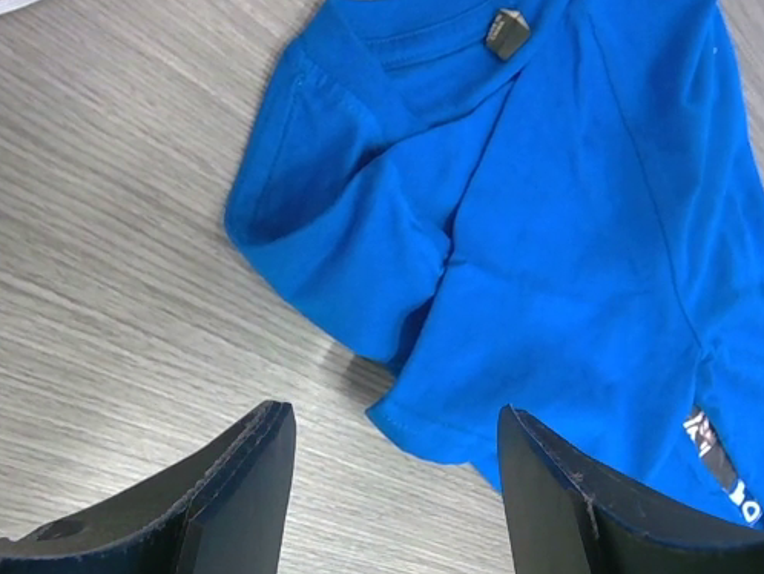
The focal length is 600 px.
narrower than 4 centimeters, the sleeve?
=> No
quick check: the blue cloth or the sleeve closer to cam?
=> Should be the sleeve.
